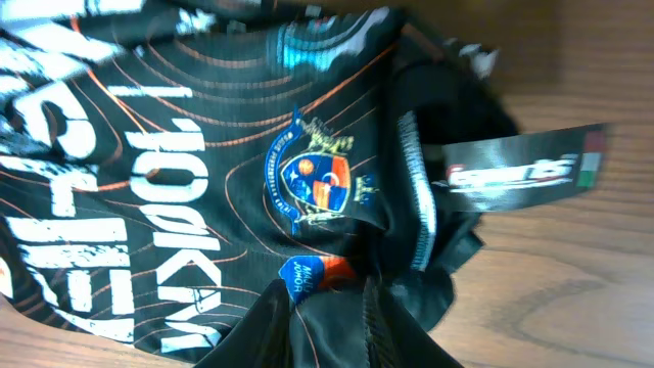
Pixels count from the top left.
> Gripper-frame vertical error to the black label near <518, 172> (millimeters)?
31 mm up
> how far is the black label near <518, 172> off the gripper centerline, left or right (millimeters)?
62 mm to the right
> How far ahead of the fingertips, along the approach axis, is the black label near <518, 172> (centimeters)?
Approximately 2.5 cm
